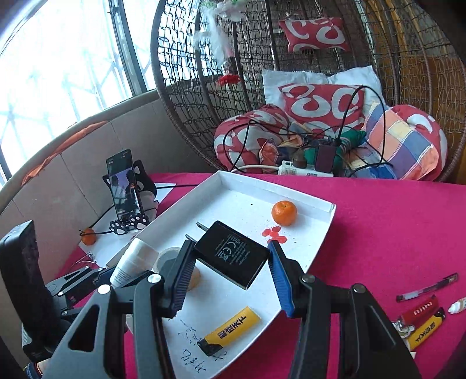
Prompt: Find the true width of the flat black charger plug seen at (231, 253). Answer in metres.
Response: 0.029 m

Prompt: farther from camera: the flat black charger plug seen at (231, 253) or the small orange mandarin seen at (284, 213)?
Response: the small orange mandarin

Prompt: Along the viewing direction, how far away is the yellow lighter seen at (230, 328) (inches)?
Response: 6.4 in

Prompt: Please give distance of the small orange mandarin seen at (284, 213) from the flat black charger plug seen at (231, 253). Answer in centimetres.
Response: 17.5 cm

